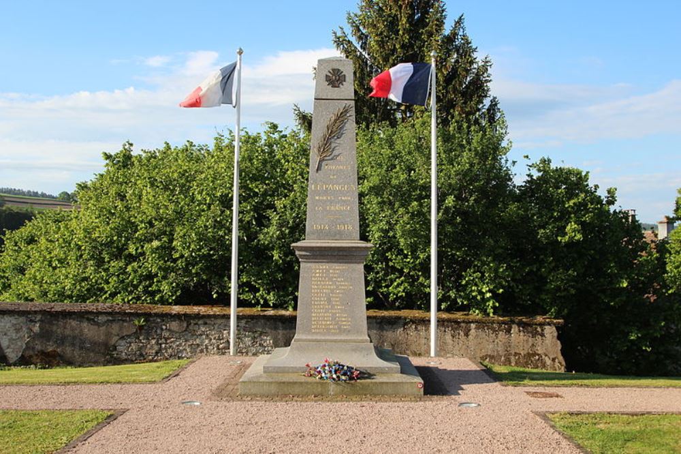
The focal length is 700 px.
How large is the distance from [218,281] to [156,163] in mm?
4785

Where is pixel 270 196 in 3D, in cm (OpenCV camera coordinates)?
(-189, -82, 1891)

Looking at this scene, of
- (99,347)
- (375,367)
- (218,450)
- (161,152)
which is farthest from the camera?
(161,152)

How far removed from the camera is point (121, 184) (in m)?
21.1

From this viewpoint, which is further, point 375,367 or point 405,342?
point 405,342

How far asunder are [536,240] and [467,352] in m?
3.83

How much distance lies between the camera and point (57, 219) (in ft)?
80.4

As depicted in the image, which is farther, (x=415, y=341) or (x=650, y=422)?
(x=415, y=341)

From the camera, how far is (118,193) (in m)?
20.8

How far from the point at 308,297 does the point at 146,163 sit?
1209cm

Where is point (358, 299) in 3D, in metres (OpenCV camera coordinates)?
(0.29, 1.17, 11.23)

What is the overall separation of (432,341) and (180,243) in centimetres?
707

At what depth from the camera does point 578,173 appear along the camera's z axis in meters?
18.6

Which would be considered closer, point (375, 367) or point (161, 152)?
point (375, 367)

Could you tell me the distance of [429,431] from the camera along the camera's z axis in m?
8.85

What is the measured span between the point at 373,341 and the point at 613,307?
736cm

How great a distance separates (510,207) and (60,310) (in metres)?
11.0

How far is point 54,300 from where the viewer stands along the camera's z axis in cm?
1895

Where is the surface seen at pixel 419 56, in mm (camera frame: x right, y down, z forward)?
(2851, -6130, 25109)

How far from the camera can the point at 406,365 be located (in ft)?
38.8

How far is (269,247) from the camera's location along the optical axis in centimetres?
1817

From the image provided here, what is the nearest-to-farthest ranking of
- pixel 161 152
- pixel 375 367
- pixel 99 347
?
pixel 375 367
pixel 99 347
pixel 161 152

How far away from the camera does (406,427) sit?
29.7 feet
